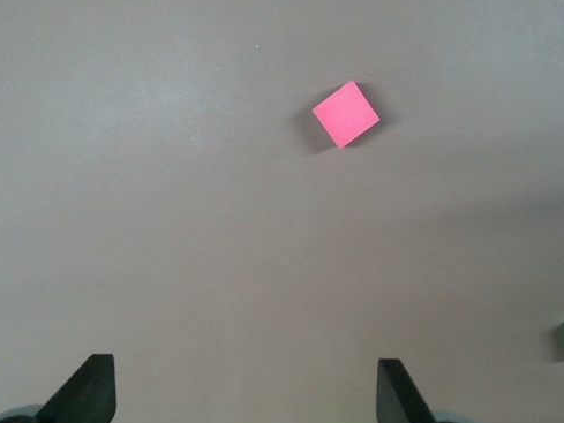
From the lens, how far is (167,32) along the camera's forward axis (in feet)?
1.953

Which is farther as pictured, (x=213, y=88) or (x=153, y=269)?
(x=153, y=269)

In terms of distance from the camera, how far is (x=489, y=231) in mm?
615

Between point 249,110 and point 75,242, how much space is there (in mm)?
331

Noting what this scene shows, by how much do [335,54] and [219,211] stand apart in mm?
265

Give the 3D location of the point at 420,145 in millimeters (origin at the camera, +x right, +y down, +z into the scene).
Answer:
(185, -88, 600)

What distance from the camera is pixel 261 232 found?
0.642m

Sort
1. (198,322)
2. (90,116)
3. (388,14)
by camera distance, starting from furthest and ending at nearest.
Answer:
(198,322), (90,116), (388,14)

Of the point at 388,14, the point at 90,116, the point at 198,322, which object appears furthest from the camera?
the point at 198,322

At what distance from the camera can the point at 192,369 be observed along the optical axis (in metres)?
0.696

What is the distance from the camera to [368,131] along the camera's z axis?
1.972 feet

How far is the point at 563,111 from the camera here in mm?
576

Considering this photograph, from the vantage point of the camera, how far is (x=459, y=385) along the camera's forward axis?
2.184ft

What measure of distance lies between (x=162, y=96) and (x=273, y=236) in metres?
0.250

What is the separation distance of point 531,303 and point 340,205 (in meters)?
0.303

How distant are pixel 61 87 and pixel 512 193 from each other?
63.8 cm

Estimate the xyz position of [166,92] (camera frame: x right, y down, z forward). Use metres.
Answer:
(-0.159, -0.163, 0.612)

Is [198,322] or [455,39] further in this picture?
[198,322]

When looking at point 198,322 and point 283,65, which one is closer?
point 283,65

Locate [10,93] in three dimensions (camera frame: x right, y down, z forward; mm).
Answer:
(-388, -168, 629)

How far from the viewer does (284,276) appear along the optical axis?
0.652m

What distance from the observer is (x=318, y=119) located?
1.975ft

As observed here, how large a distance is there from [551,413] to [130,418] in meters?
0.654
